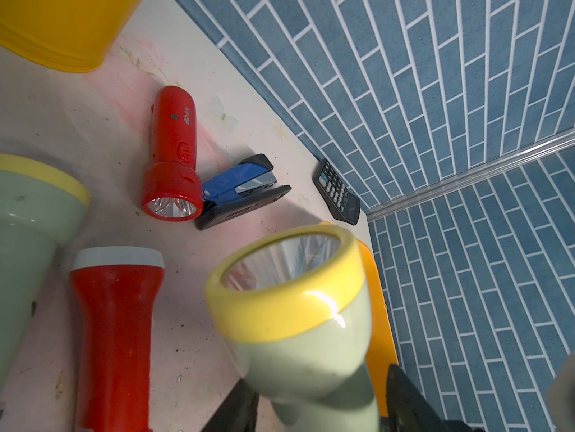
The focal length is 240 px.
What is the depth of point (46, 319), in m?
0.145
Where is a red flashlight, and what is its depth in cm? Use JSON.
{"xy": [171, 189], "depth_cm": 19.5}
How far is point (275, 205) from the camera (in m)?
0.383
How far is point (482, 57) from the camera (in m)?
0.453
